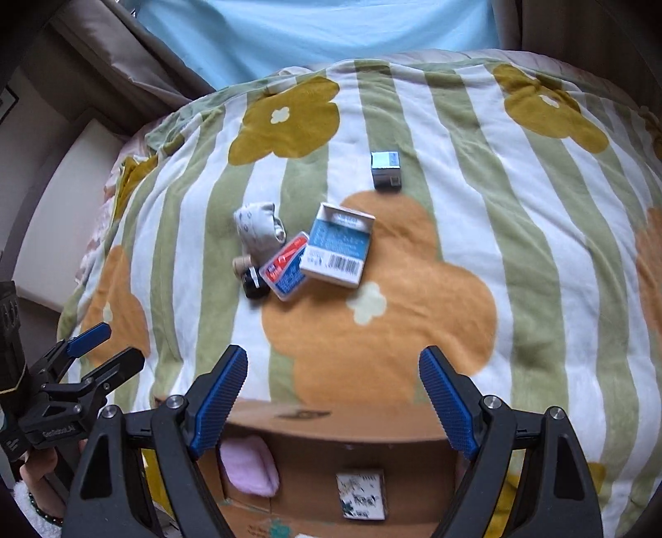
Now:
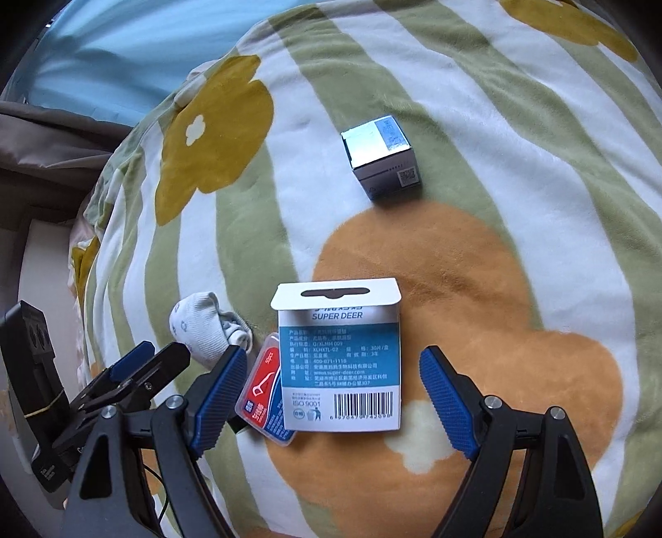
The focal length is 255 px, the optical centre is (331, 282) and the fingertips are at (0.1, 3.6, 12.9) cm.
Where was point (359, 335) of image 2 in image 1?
[351, 232]
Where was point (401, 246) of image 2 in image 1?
[381, 208]
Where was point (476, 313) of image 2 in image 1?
[409, 247]
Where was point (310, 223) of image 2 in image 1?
[340, 188]
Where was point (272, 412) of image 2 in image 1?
[285, 273]
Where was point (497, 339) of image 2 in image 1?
[417, 261]
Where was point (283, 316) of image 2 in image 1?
[319, 214]
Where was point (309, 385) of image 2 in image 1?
[321, 247]
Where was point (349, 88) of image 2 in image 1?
[384, 131]
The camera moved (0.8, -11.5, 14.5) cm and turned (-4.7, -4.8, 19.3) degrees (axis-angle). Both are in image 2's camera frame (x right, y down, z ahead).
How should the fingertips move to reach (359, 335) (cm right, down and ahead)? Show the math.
Match in image 1: (351, 232)
Lens distortion: small
Corrected for the turn = (351, 232) rotated by (4.7, 4.8, -19.3) degrees = (351, 202)
Shift in y = 202 - 335 = -133 px
Pixels from centre = 202 - 282 = -80 px
Depth = (focal length * move down - pixels from centre * move ahead) / shift = (255 * (-11.5) - (-80) * 14.5) / (-133) = (-2932.5 - (-1160)) / (-133) = -1772.5 / (-133) = 13.3 cm
Right of the camera = (x - centre x) * depth / focal length = (359 - 331) * 13.3 / 255 = 1.5 cm
Down from the camera = (y - centre y) * depth / focal length = (335 - 282) * 13.3 / 255 = 2.8 cm
From the fingertips = (right, down, depth) - fingertips = (1.5, 2.8, 13.3) - (0.1, 3.6, 12.9) = (1.4, -0.8, 0.4) cm
If I closed now, would that point be between the fingertips? maybe
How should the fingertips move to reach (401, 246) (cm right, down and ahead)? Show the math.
Match in image 1: (381, 208)
Lens distortion: too large to triangulate
Depth by eye ≈ 14.9 cm
Right of the camera = (x - centre x) * depth / focal length = (401 - 331) * 14.9 / 255 = 4.1 cm
Down from the camera = (y - centre y) * depth / focal length = (246 - 282) * 14.9 / 255 = -2.1 cm
From the fingertips = (right, down, depth) - fingertips = (4.1, -2.1, 14.9) - (0.1, 3.6, 12.9) = (4.0, -5.7, 2.0) cm
If I closed now, would that point be between the fingertips? no
